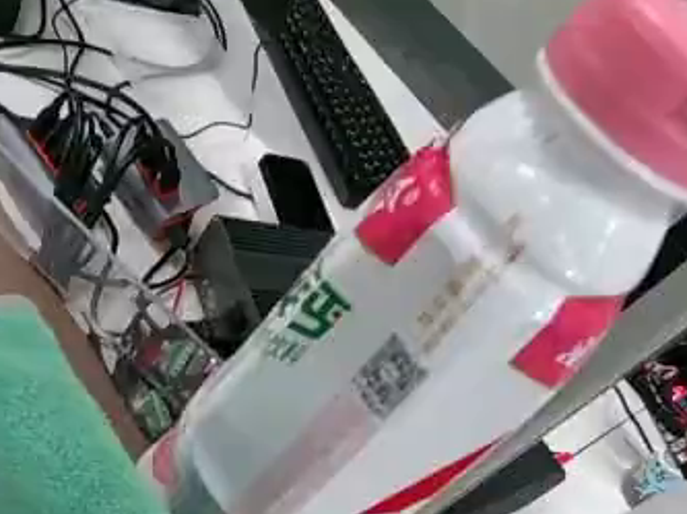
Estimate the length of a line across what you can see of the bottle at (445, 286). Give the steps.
True span ≈ 5.3 cm
Endpoints: (365, 205), (551, 392)
Span in pixels = √((551 - 365)² + (392 - 205)²) = 264 px
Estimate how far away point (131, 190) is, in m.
0.649
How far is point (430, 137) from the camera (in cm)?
103.2
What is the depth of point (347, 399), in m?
0.169
